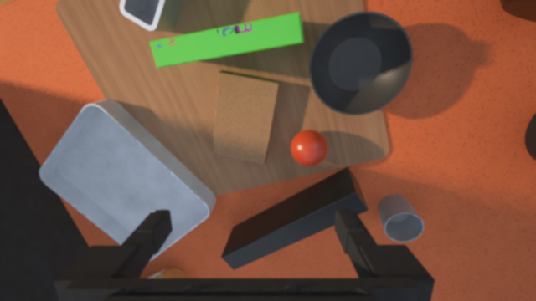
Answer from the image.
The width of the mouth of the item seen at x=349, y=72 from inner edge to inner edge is 3.4 in.
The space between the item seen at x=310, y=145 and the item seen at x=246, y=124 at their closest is 1.0 in.
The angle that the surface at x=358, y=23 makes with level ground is 52 deg.
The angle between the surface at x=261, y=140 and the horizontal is 0 deg.
